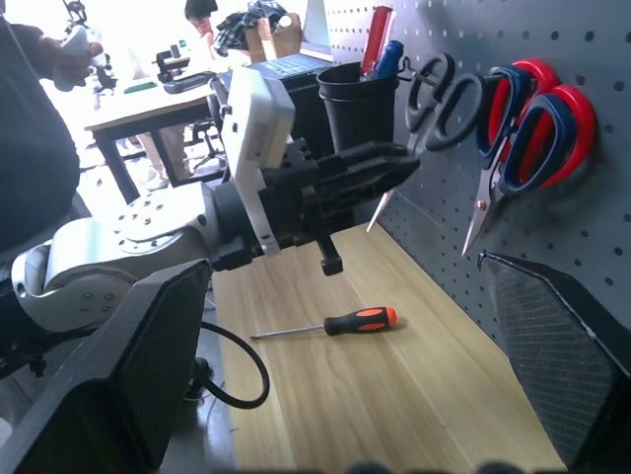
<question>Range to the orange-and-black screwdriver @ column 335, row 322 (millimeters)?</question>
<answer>455 millimeters</answer>
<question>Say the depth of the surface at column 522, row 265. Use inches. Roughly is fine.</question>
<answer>3 inches</answer>
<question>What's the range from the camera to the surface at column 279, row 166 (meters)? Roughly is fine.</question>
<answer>0.22 meters</answer>
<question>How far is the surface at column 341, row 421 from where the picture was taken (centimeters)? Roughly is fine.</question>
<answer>36 centimeters</answer>
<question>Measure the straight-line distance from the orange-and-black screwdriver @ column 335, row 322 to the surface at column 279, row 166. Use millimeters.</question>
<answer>280 millimeters</answer>
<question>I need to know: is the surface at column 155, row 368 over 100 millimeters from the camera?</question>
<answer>Nope</answer>
